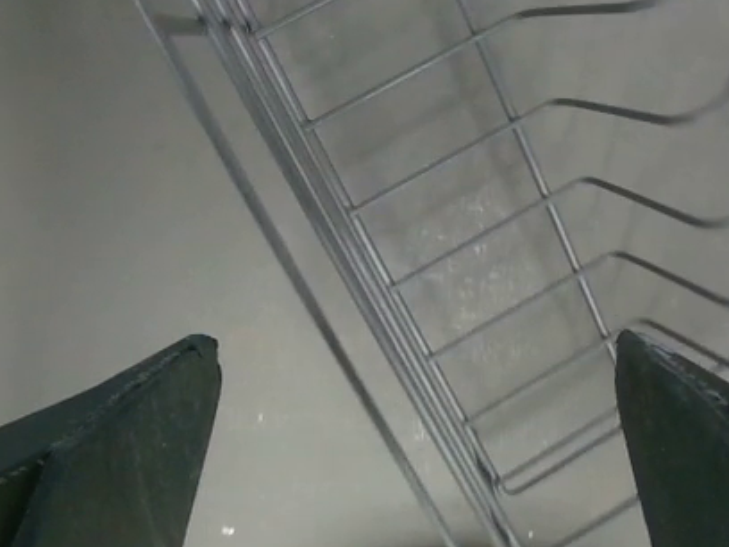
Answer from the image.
- What's the depth of point [327, 50] in this frame in centimeters? Leave out the unit.
= 23
- How much more remote from the camera is point [485, 542] than point [426, 269] in centimeters? Leave out the unit.
= 4
- Looking at this photo, what's the depth of point [190, 347] in centimeters? Leave out the unit.
= 14
- What's the distance to point [190, 74] from the camera position in centimeters? Leave out the unit.
= 22
